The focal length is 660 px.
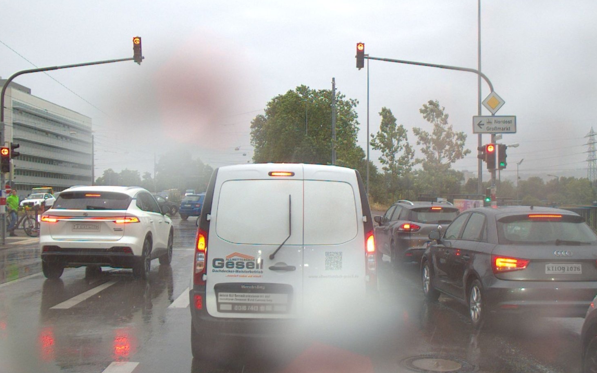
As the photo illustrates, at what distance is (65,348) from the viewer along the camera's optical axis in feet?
36.0

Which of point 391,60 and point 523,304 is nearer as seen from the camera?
point 523,304

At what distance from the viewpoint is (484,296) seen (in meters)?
7.67

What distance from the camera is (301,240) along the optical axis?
5733 mm

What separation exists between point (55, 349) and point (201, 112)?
682 centimetres

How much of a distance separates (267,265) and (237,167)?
0.87m

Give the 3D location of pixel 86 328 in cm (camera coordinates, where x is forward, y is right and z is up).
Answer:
(1114, -359, -229)

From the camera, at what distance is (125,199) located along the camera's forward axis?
450 inches

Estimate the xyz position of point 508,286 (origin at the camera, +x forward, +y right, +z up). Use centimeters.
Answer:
(722, 231, -105)

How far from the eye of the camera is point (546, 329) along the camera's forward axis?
23.6 feet

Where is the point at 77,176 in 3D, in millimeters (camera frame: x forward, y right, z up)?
(11231, -3748, 154)

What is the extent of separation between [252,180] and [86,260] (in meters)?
6.21

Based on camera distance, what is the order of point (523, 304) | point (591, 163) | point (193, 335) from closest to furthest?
point (193, 335)
point (523, 304)
point (591, 163)

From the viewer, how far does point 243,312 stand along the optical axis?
5.68 m

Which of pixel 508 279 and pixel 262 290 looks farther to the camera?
pixel 508 279

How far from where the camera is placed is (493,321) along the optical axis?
7262 millimetres

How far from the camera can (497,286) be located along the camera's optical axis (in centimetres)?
739

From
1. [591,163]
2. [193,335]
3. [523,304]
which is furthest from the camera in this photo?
[591,163]

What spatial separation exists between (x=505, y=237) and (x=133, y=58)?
1799cm

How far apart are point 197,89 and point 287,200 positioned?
121cm

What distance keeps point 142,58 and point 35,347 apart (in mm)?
13748

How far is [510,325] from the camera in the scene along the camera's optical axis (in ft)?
23.9
